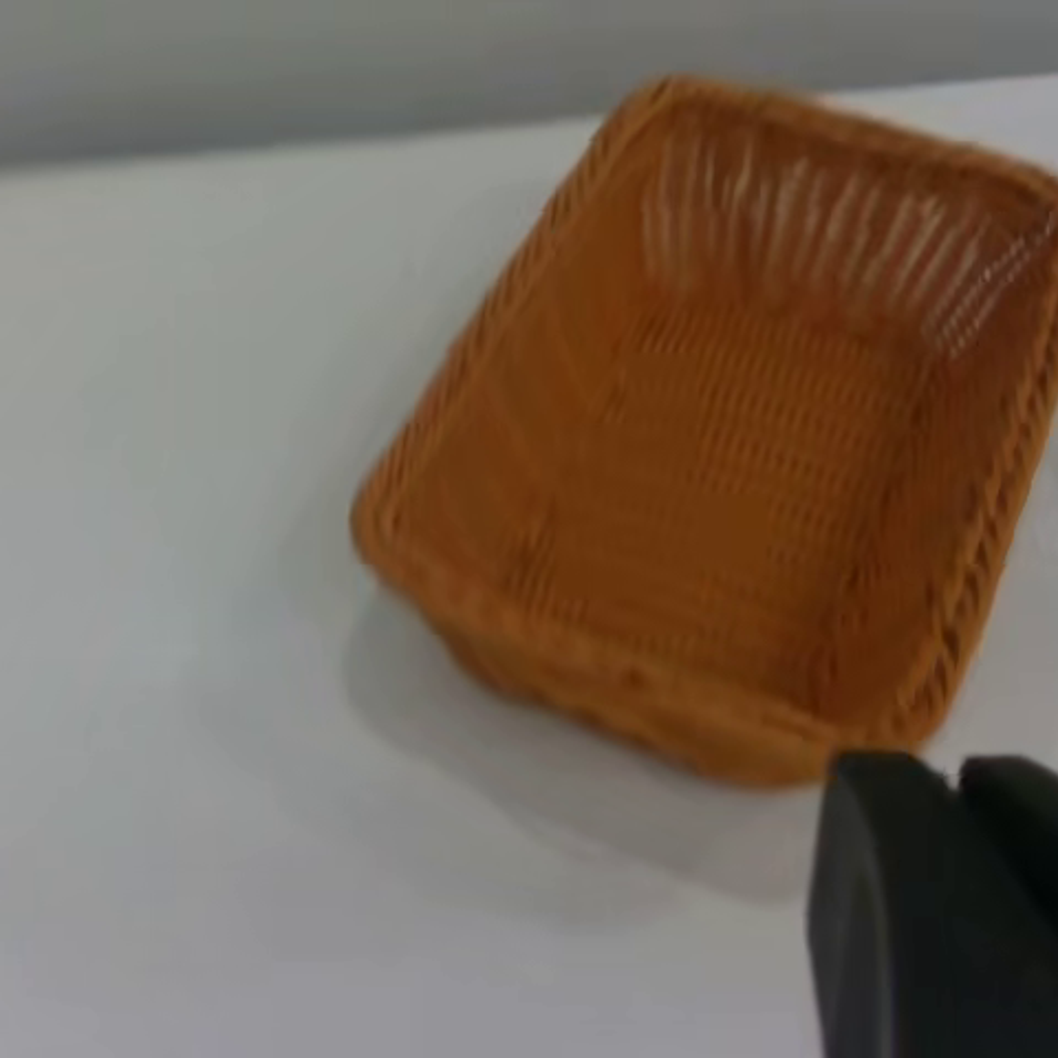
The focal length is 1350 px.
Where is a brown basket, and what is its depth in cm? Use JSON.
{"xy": [746, 417], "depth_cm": 62.1}
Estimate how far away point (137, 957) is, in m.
0.520
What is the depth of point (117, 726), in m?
0.572
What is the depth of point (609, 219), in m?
0.616
